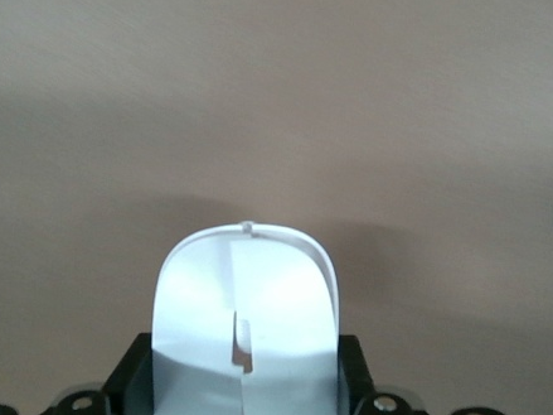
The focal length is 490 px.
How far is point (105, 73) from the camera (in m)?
0.20
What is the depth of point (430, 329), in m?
0.20
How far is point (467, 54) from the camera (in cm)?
18.8
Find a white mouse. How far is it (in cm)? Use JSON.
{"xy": [246, 293], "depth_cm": 13.5}
